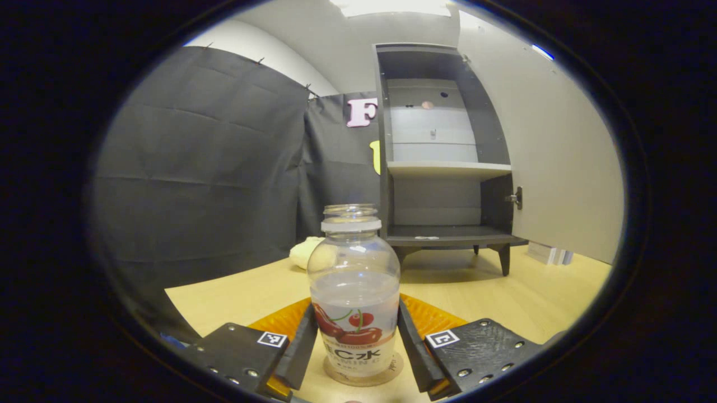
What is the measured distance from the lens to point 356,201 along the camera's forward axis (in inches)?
24.47

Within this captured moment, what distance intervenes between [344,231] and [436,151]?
1.258 ft

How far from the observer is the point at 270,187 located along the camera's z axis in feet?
1.849

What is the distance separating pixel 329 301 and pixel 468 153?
44.4 centimetres

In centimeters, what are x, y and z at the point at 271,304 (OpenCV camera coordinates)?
(-11.5, 15.2, 18.4)

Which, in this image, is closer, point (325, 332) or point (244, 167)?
point (325, 332)

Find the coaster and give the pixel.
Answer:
(361, 376)

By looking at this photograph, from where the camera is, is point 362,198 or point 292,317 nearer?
point 292,317

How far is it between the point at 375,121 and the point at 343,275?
0.755 metres

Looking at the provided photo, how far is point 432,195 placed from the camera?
38.2cm

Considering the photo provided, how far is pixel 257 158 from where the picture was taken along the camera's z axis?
51.6cm

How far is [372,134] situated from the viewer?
0.683m

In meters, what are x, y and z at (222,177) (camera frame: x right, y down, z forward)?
(-0.397, -0.091, 0.411)

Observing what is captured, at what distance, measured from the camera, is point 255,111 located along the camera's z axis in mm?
489

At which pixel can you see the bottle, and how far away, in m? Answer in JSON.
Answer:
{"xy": [353, 291], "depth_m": 0.085}

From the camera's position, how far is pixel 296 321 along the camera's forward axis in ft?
0.289

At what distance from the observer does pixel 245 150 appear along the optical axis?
471 millimetres

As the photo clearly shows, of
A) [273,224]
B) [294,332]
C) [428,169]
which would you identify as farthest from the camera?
[273,224]

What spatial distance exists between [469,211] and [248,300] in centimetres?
47.4
